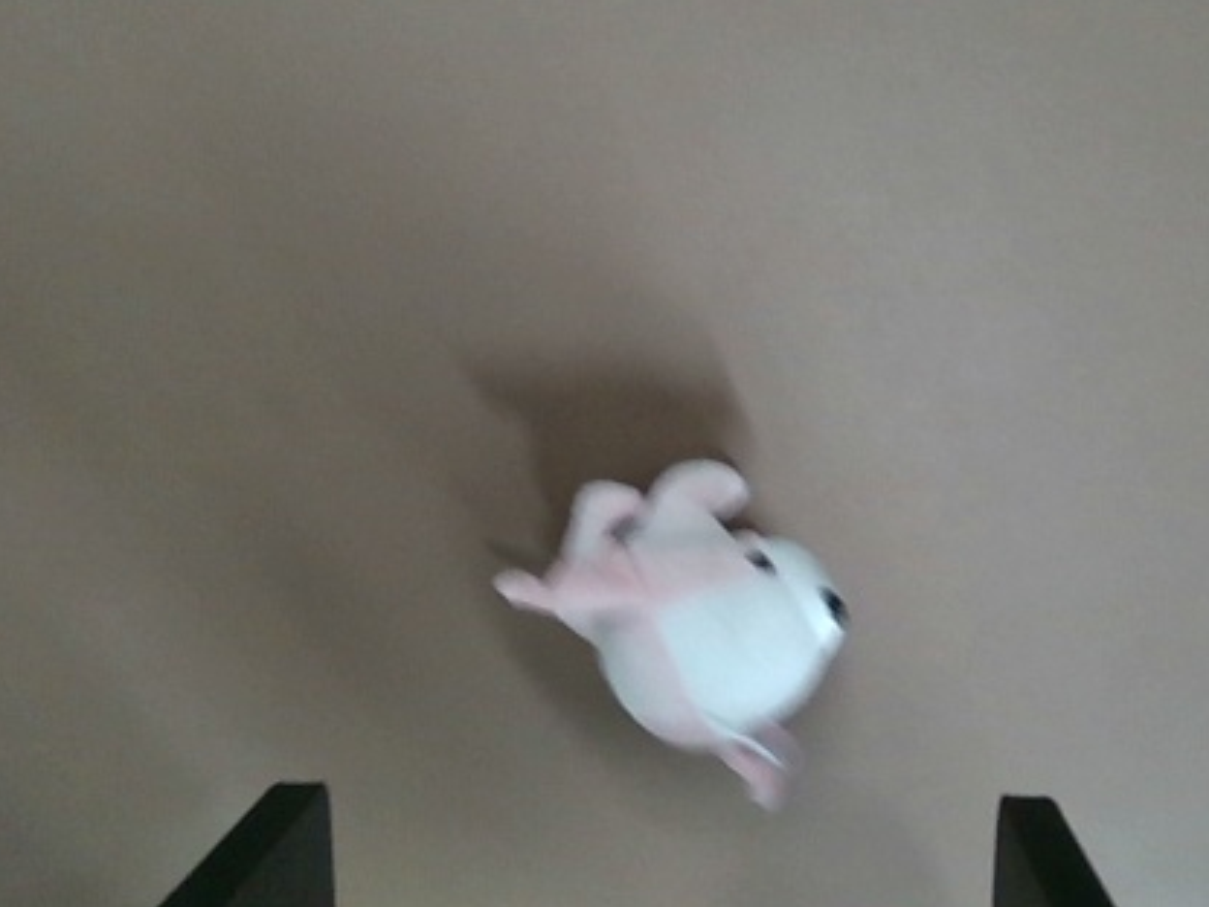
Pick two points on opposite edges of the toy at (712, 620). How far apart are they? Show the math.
True size ≈ 14.9 cm
Edge pixels: (580, 495), (801, 705)
Size in pixels = √((801 − 580)² + (705 − 495)²) = 305 px
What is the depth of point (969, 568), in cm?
66.2
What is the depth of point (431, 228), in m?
0.535
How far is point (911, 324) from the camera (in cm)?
57.9
